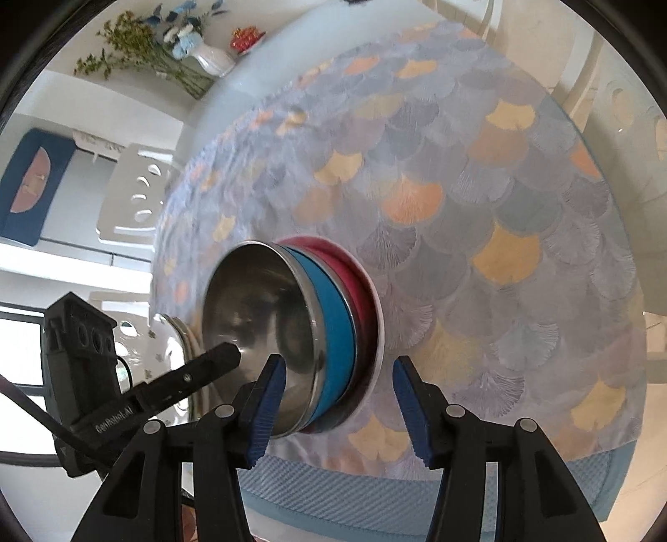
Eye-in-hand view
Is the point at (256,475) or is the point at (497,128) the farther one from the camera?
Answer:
That's the point at (256,475).
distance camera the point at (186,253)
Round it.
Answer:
The depth is 39 cm.
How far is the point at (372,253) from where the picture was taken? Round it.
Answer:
It's 22 cm away.
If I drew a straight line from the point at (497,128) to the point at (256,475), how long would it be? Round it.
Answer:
My estimate is 47 cm.
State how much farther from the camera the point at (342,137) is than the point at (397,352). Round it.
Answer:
Close to 5 cm.
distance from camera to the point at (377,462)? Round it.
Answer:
Maybe 19 cm.
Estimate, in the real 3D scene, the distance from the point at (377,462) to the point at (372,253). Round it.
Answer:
Around 19 cm.
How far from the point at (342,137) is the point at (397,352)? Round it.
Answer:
roughly 23 cm
